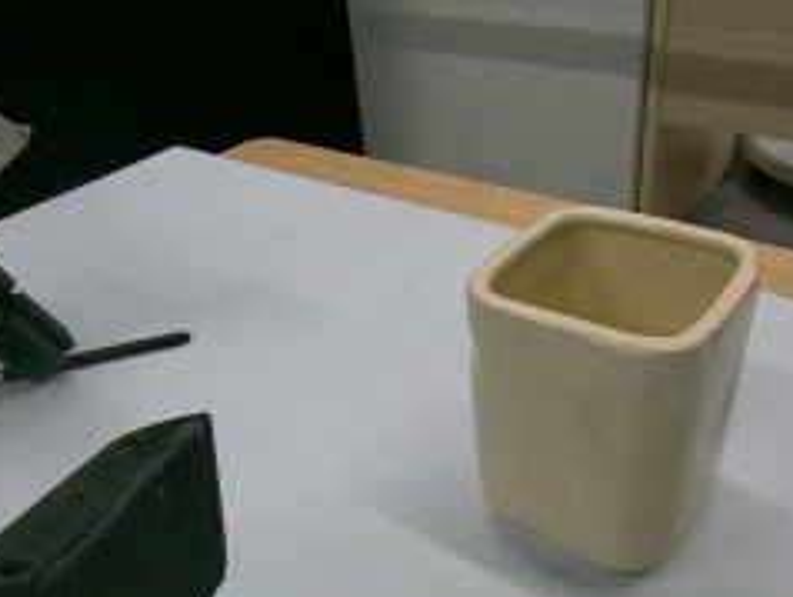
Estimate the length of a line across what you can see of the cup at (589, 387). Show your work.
Physical span ≈ 9.3 cm
Opposite edges: (471, 364), (730, 416)
Span in the image = √((730 − 471)² + (416 − 364)²) = 264 px
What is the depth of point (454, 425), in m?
0.35
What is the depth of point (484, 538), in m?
0.29
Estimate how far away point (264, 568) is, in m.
0.29
